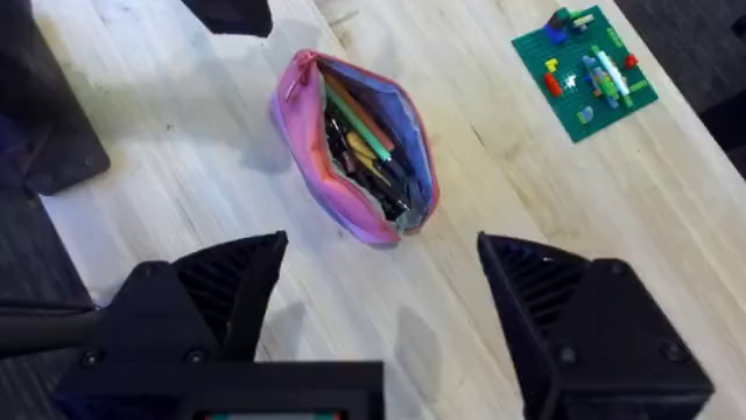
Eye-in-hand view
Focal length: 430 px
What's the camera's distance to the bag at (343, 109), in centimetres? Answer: 44.9 centimetres.
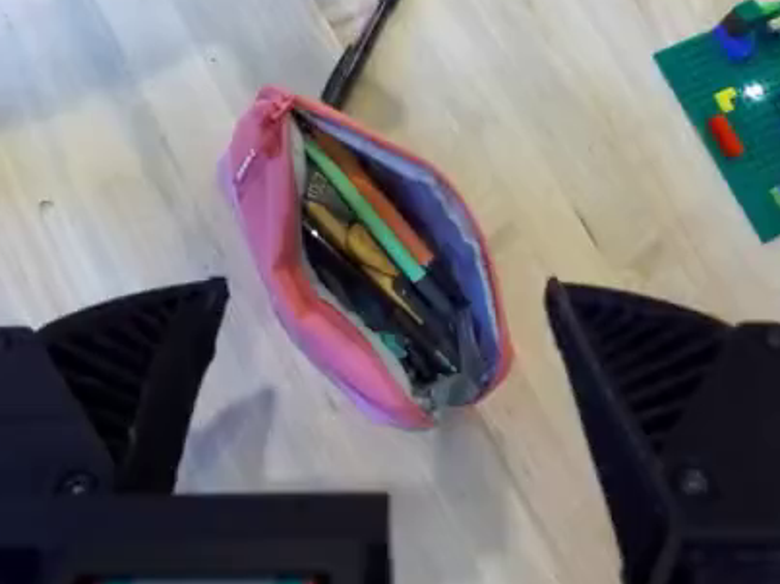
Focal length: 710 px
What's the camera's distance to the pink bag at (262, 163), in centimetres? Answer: 39.8 centimetres.
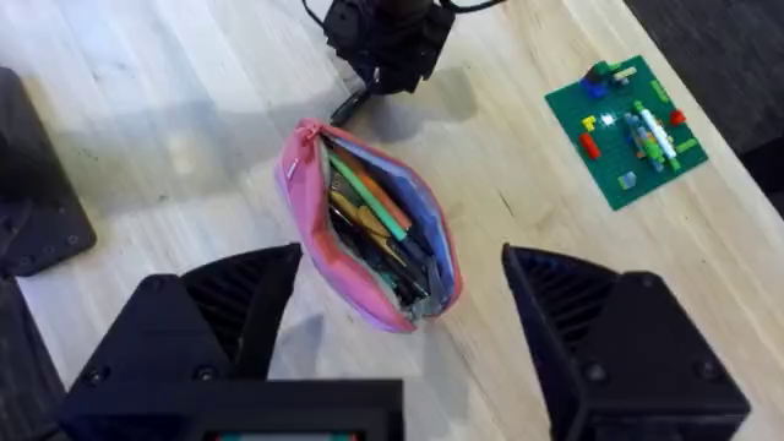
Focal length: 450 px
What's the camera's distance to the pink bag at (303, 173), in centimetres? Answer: 40.2 centimetres.
